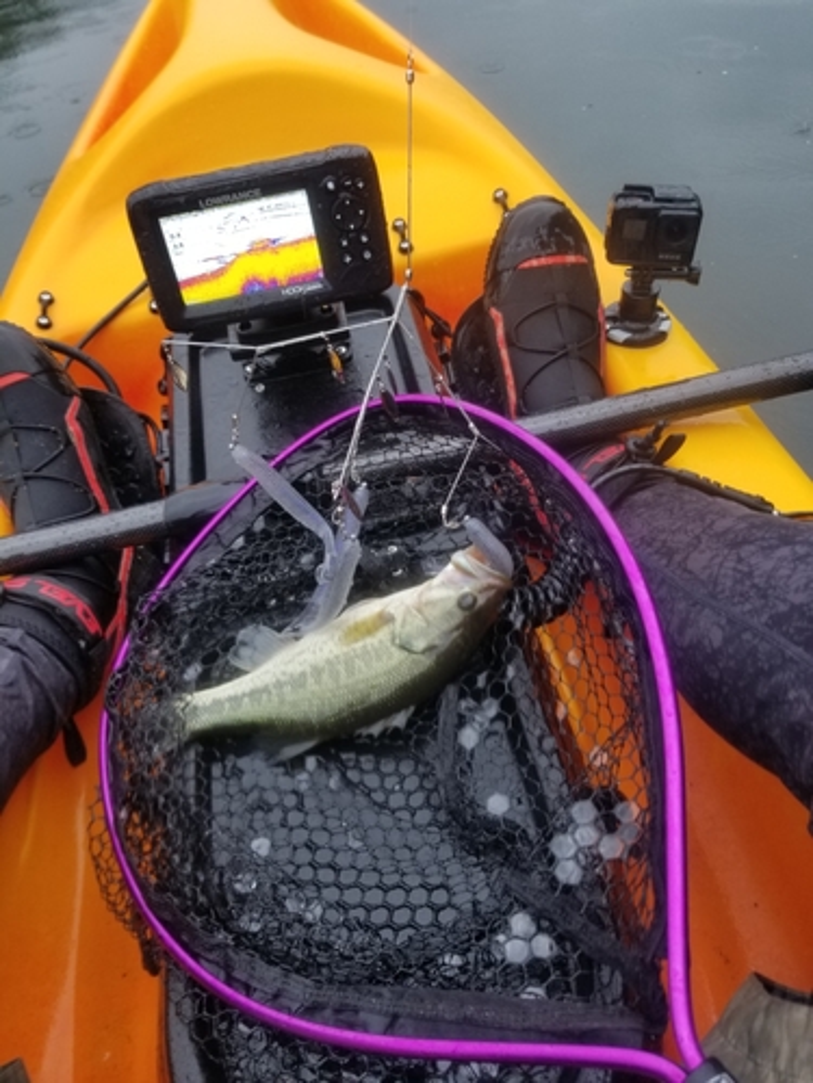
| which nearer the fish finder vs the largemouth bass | largemouth bass |
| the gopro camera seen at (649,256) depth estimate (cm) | 109.6 |
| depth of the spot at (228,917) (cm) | 71.3 |
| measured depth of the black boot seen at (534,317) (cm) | 111.6 |
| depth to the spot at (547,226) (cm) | 116.3 |
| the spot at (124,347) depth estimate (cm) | 122.2 |
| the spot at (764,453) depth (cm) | 105.7 |
